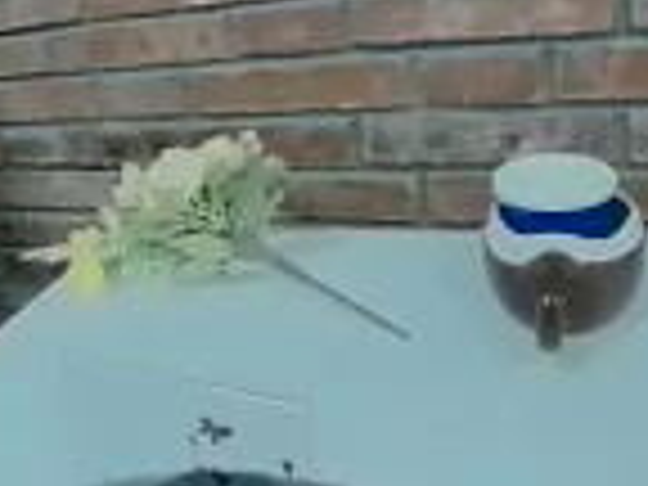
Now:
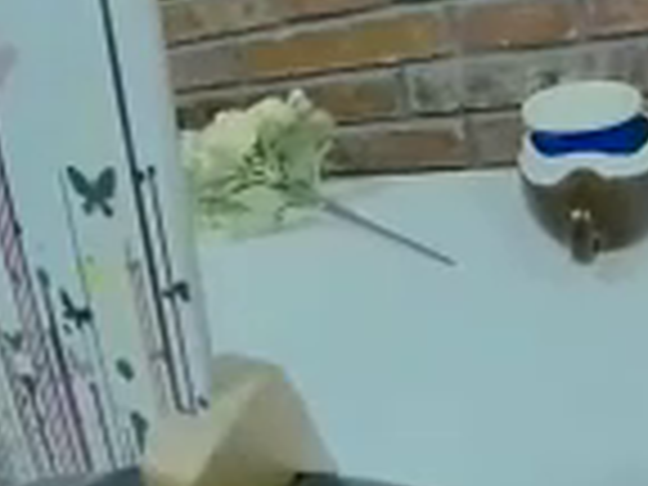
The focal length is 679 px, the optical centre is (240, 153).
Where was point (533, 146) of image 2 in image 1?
[501, 220]
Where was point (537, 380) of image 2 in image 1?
[499, 475]
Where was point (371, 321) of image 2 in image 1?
[320, 395]
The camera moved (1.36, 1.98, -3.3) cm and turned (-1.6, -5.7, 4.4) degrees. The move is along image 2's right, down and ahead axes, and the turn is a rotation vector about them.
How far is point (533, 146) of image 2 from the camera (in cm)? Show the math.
In image 1: (501, 220)
Lens distortion: too large to triangulate
Depth by eye ~ 41.1 cm
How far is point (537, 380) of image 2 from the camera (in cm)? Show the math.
In image 1: (499, 475)
Lens distortion: too large to triangulate
Depth by eye ~ 31.6 cm
